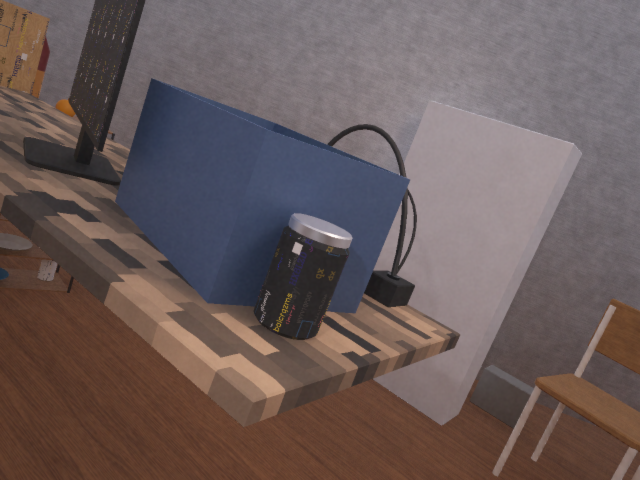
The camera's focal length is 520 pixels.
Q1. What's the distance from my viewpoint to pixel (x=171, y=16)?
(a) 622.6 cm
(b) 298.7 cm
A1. b

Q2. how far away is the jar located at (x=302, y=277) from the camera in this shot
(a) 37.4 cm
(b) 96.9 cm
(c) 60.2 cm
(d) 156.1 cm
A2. c

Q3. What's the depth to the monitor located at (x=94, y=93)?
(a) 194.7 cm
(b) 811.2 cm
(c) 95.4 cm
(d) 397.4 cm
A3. c

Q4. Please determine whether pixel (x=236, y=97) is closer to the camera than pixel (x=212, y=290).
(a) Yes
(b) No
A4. b

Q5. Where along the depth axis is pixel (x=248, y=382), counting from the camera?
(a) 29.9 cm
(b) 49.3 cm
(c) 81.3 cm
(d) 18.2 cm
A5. b

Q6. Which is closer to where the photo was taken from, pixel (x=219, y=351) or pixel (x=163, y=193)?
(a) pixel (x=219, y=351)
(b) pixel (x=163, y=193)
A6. a

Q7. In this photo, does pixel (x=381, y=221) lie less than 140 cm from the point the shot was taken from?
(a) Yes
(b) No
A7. a

